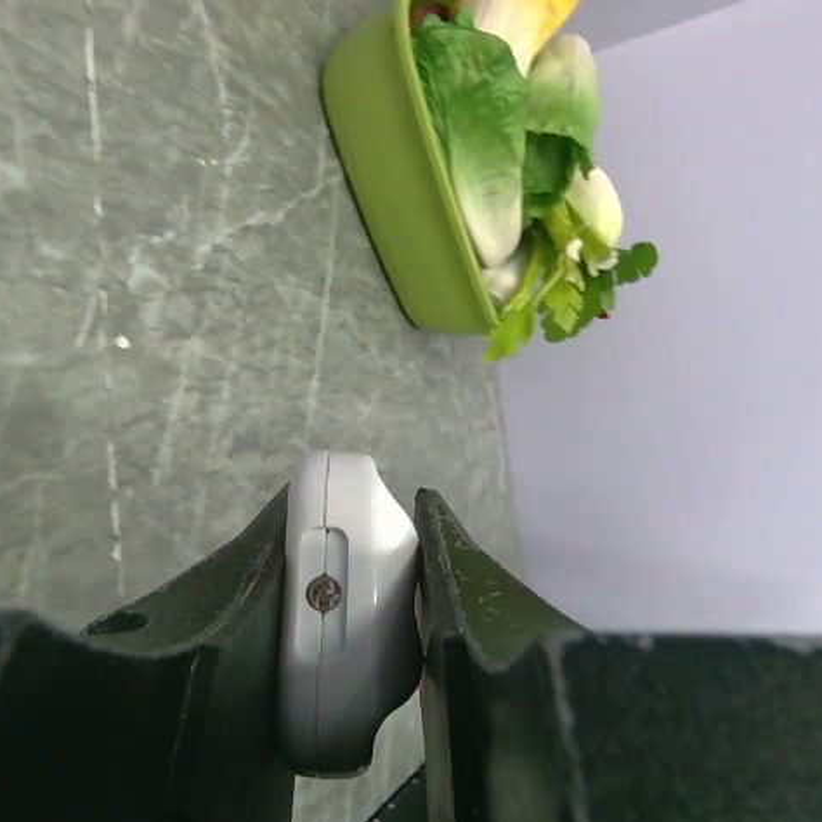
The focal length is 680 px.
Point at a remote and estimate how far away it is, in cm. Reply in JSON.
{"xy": [347, 607], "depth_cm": 10.0}
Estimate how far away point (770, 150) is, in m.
0.746
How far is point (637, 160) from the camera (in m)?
0.805
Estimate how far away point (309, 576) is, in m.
0.102
